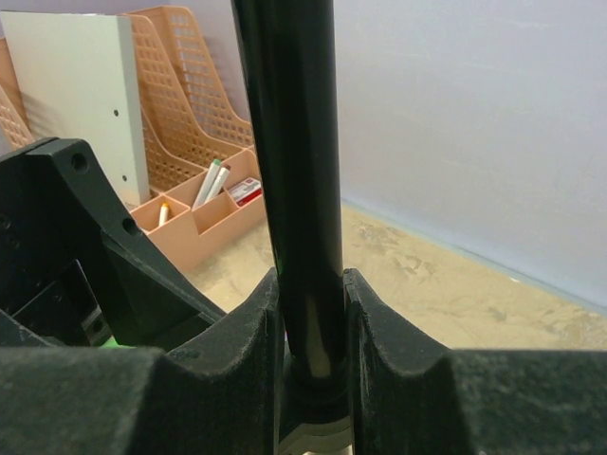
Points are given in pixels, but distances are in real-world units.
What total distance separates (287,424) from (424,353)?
7.5cm

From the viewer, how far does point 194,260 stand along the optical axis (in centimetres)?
57.4

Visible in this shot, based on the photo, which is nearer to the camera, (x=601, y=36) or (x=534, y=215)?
(x=601, y=36)

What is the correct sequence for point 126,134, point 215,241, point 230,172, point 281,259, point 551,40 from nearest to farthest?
point 281,259 < point 551,40 < point 126,134 < point 215,241 < point 230,172

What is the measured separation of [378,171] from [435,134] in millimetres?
116

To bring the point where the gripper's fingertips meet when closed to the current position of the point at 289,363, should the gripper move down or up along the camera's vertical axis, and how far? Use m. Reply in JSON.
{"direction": "down", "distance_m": 0.026}

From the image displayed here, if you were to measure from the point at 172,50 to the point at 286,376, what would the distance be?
0.765 meters

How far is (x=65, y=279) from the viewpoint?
0.174m

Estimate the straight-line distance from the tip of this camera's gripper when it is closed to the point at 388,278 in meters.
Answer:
0.399

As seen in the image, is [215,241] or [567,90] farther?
[215,241]

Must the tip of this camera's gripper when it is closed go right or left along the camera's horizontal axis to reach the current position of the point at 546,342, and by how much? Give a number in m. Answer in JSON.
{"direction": "right", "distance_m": 0.259}

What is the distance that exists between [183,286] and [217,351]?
0.103m

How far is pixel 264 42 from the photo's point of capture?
0.249ft

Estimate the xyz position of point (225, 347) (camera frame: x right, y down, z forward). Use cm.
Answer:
(-1.5, 2.3, 7.9)

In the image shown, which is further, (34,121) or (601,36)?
(34,121)

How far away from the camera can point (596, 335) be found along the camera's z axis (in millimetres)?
432

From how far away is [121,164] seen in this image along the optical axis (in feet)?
1.830

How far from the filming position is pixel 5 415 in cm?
3.2

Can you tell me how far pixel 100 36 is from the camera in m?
0.494

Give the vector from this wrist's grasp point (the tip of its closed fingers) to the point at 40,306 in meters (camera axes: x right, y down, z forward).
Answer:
(-0.107, 0.013, 0.013)

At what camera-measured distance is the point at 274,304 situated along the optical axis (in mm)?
109

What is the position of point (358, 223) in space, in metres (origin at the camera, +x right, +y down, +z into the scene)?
(0.084, -0.006, 0.632)

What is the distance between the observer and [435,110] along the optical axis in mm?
522

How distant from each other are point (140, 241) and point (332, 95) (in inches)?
4.80

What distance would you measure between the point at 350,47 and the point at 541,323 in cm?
42.7

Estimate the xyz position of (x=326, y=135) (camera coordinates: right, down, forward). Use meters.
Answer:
(0.005, -0.019, 0.086)

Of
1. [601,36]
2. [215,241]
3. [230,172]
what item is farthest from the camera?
[230,172]
